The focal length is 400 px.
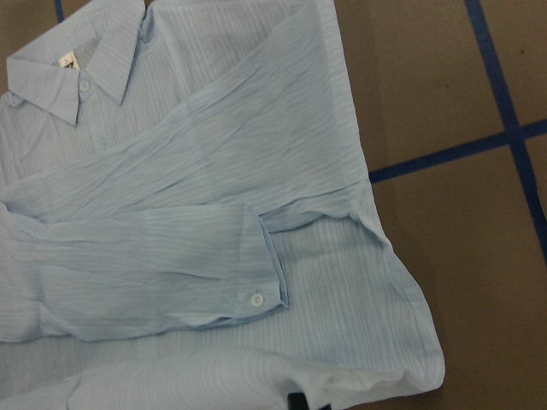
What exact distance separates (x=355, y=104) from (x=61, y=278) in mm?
375

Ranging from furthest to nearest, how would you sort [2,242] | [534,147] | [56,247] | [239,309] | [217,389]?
1. [2,242]
2. [56,247]
3. [239,309]
4. [534,147]
5. [217,389]

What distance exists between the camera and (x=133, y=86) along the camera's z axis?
41.9cm

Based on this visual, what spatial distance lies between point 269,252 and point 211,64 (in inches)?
7.49

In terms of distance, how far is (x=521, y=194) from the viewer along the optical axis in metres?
0.290

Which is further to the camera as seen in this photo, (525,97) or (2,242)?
(2,242)

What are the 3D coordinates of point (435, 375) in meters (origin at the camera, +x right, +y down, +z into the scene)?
(0.125, 0.134, 0.307)

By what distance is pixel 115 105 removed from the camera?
427 millimetres

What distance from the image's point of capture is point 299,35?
1.128 ft

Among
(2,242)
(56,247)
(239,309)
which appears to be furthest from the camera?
(2,242)

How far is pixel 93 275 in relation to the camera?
1.431 feet

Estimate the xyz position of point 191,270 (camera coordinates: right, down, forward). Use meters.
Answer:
(-0.082, 0.066, 0.390)

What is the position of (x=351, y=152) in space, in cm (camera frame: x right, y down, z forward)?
(6.3, -4.2, 32.2)

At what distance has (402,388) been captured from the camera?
0.294 m

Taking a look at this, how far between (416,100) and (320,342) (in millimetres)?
218

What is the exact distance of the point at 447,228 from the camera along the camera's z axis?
1.011 feet

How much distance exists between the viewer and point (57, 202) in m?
0.456

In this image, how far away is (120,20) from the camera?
0.419 meters

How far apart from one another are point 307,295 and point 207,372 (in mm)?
162

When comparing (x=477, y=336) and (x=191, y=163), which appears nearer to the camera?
(x=477, y=336)

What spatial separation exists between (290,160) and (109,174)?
20.7 centimetres

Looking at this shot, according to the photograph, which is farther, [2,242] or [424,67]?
[2,242]

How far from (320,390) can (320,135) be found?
220mm
